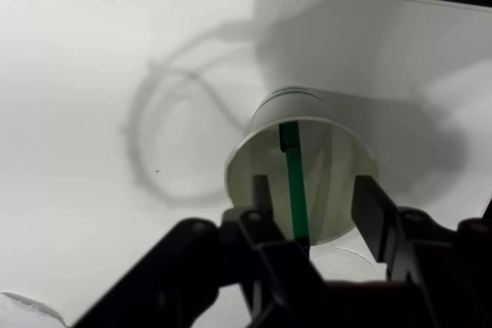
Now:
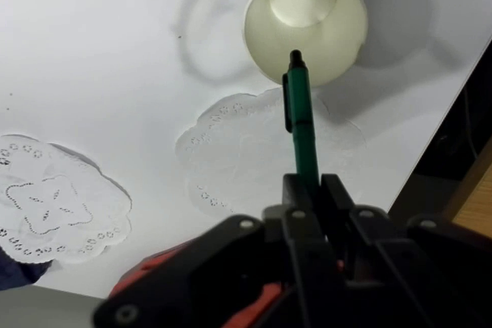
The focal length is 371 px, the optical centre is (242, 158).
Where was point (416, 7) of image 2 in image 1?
[421, 133]
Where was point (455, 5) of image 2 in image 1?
[464, 130]
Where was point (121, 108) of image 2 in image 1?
[89, 251]
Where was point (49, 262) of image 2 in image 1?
out of view
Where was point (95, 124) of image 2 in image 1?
[58, 269]
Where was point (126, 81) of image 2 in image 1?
[95, 221]
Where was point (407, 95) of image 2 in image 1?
hidden
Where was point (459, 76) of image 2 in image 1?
[478, 200]
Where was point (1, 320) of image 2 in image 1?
out of view
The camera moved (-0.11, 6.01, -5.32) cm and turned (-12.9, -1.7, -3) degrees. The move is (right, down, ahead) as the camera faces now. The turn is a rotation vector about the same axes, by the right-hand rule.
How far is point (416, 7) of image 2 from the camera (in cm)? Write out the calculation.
In image 1: (421, 133)
Lens distortion: small
Without the rotation = (421, 133) rotated by (12.9, 1.7, 3) degrees = (446, 56)
Shift in y = 56 − 7 = 49 px
Pixels from centre = 56 − 158 = -102 px
Depth = (focal length × move down − pixels from centre × move ahead) / shift = (371 × 6.01 − (-102) × (-5.32)) / 49 = (2229.71 − 542.64) / 49 = 1687.07 / 49 = 34.4 cm
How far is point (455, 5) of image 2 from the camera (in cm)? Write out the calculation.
In image 1: (464, 130)
Lens distortion: small
Without the rotation = (464, 130) rotated by (12.9, 1.7, 3) degrees = (492, 55)
Shift in y = 55 − 5 = 50 px
Pixels from centre = 55 − 158 = -103 px
Depth = (focal length × move down − pixels from centre × move ahead) / shift = (371 × 6.01 − (-103) × (-5.32)) / 50 = (2229.71 − 547.96) / 50 = 1681.75 / 50 = 33.6 cm
